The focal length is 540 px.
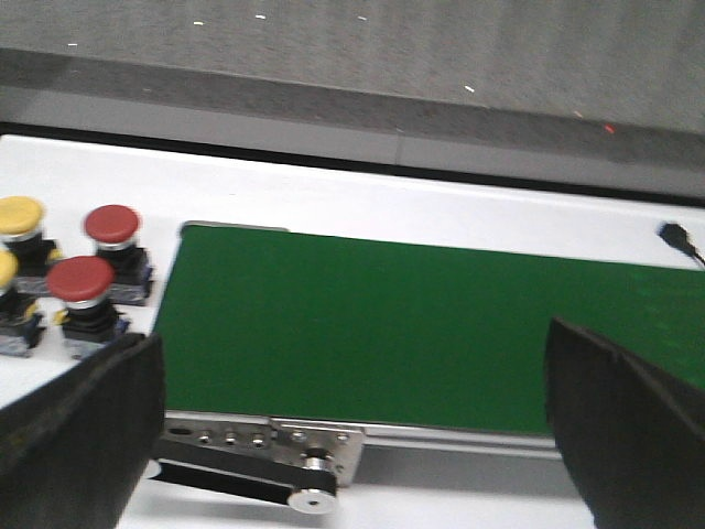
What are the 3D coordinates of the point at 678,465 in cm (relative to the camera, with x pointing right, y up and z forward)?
(4.1, -2.9, 6.9)

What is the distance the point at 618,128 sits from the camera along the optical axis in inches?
21.74

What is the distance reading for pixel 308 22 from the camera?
628 mm

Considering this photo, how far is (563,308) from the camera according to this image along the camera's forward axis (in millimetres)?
381

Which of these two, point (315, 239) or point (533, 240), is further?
point (533, 240)

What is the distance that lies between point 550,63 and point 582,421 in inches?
24.13

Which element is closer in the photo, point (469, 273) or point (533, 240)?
point (469, 273)

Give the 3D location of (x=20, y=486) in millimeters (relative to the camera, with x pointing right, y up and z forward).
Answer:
(-36, -27, 59)

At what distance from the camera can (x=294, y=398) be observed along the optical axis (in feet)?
0.99

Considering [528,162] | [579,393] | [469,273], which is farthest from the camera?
[528,162]

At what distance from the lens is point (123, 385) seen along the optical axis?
83mm

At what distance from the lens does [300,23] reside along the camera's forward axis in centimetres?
62.2

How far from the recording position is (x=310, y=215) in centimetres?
52.4

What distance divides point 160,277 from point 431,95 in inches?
12.03

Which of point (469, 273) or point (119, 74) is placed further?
point (119, 74)

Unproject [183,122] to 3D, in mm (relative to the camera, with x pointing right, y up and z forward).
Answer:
(-175, 120, 558)

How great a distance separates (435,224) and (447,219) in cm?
1.7

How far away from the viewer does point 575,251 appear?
534mm

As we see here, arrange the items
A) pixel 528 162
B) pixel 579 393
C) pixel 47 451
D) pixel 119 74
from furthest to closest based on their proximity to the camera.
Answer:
pixel 528 162
pixel 119 74
pixel 579 393
pixel 47 451

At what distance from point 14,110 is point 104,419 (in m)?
0.59

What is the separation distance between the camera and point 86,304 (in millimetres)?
336

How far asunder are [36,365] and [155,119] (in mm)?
280

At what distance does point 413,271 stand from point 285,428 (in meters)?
0.15
